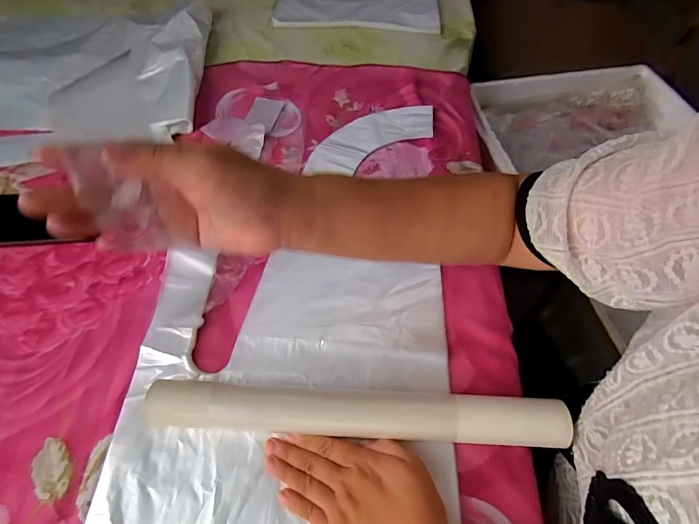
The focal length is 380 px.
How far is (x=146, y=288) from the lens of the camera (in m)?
0.42

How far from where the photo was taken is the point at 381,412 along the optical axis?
32.8 centimetres

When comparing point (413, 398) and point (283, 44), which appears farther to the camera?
point (283, 44)

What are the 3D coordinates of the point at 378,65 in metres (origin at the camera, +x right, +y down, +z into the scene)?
(0.046, -0.316, 0.614)

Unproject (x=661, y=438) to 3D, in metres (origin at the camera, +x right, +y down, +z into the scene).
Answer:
(0.173, 0.098, 0.211)

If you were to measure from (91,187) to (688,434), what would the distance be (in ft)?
1.14

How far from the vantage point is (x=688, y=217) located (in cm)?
20.4

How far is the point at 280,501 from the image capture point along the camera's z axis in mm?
315

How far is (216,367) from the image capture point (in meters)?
0.38

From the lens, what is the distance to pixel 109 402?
0.36 metres

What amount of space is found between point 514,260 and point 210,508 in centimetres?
33.1

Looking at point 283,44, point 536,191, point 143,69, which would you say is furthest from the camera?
point 283,44

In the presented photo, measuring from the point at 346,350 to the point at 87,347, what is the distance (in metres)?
0.27

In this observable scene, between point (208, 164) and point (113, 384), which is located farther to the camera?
point (113, 384)

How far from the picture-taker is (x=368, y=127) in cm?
54.8

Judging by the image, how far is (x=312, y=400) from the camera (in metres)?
0.33

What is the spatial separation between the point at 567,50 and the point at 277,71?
1.03 meters

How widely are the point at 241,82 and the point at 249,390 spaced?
474 millimetres

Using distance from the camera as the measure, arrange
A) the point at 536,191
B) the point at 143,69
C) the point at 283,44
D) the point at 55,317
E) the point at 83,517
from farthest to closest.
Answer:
the point at 283,44 → the point at 143,69 → the point at 55,317 → the point at 83,517 → the point at 536,191

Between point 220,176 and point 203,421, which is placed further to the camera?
point 203,421

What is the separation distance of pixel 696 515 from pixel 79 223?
0.35 metres

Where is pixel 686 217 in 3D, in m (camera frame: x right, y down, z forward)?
(0.182, -0.024, 0.205)

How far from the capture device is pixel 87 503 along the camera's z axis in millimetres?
321
